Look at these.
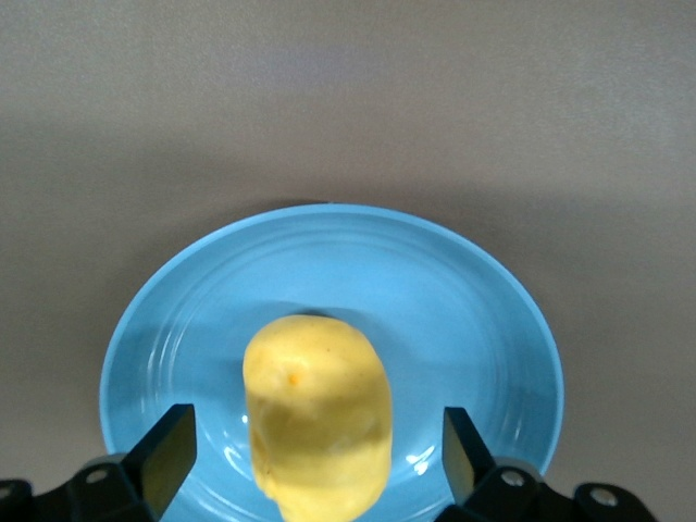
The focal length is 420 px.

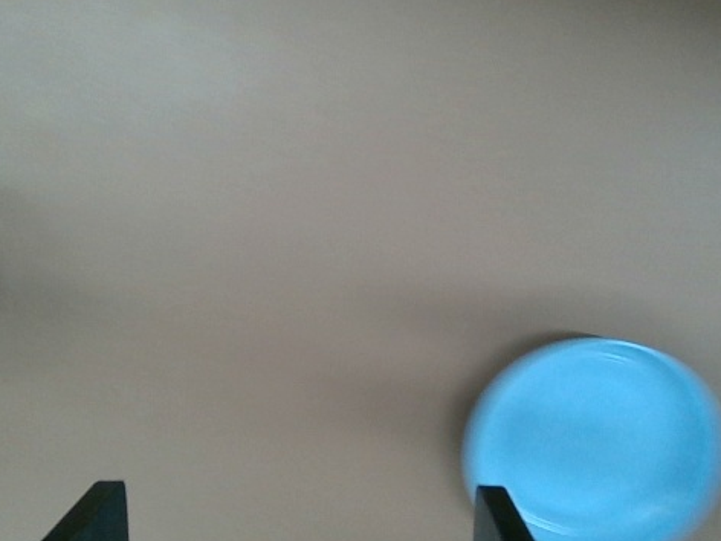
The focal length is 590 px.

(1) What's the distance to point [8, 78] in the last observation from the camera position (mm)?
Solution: 464 millimeters.
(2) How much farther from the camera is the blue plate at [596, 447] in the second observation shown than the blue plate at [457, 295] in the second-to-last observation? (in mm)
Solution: 315 millimeters.
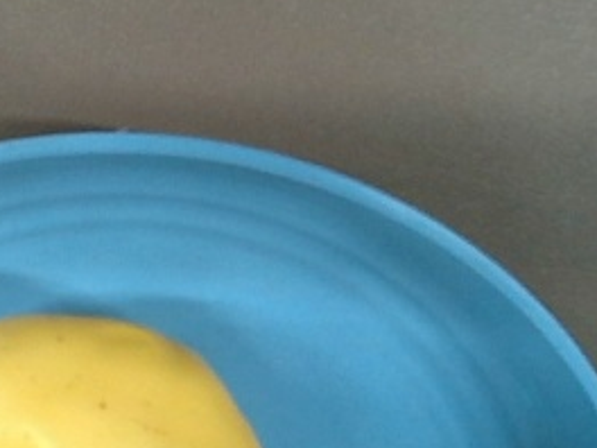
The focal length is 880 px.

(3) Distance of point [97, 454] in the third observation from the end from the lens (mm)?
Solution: 206 millimeters.
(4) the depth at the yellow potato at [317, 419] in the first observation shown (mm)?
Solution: 152 millimeters.
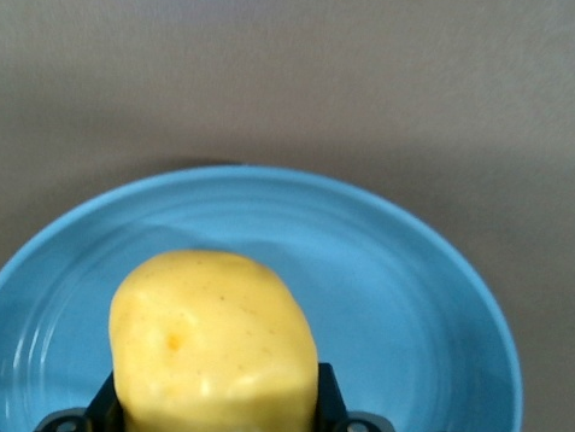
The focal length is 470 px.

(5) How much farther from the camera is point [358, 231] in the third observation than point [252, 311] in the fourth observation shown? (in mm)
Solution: 21 millimeters.
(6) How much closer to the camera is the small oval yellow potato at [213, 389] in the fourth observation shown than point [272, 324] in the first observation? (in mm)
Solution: 50 millimeters.
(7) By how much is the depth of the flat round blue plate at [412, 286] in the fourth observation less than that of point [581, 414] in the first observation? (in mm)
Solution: 42 millimeters.
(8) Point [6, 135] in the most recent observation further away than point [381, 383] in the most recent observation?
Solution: No.
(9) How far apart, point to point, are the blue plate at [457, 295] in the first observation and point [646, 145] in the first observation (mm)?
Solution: 98 millimeters.
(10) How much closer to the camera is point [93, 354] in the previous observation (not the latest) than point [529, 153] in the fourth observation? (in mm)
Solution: 37 millimeters.
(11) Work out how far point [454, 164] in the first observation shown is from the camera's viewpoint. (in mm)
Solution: 170 millimeters.
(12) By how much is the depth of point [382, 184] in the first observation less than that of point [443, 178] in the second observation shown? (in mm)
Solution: 297 millimeters.
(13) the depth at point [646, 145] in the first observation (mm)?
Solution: 171 millimeters.
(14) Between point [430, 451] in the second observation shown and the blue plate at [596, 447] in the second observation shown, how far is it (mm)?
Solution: 139 millimeters.
